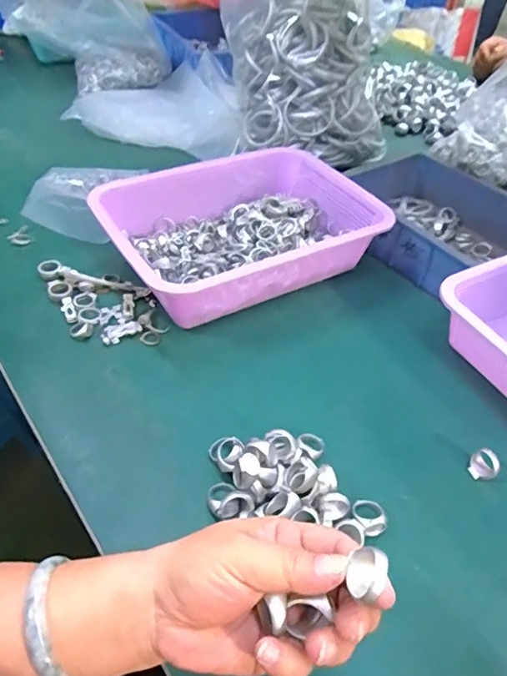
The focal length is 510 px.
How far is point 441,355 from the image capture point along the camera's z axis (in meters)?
0.54

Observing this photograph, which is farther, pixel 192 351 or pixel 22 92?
pixel 22 92

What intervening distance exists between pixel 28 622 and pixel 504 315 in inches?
21.16

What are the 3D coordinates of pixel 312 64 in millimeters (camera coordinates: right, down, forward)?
(79, -369, 688)

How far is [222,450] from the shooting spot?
422 mm

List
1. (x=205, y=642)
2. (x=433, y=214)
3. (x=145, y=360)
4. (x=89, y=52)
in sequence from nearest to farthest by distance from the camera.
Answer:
1. (x=205, y=642)
2. (x=145, y=360)
3. (x=433, y=214)
4. (x=89, y=52)

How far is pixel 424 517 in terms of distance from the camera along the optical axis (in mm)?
407

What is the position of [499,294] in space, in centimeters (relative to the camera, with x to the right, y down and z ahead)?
(26.9, -4.8, 55.9)

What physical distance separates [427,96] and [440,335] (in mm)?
614

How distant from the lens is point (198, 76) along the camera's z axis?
977 mm

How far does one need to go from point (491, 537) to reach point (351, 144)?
56.8 centimetres

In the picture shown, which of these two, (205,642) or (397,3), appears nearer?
(205,642)

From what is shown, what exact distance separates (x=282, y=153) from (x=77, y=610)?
0.59 m

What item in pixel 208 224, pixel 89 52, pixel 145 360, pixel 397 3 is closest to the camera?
pixel 145 360

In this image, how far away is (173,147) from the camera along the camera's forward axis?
0.87 metres

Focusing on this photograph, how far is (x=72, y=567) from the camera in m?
0.28

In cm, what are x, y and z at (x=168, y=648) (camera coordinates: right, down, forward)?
(-4.1, 15.1, 24.8)

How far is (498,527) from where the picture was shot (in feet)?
1.31

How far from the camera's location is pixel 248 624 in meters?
0.26

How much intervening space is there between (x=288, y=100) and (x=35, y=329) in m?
0.47

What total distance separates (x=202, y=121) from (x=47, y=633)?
0.84 meters

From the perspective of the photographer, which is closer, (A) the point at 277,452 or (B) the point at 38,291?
(A) the point at 277,452

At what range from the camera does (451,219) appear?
0.70 m
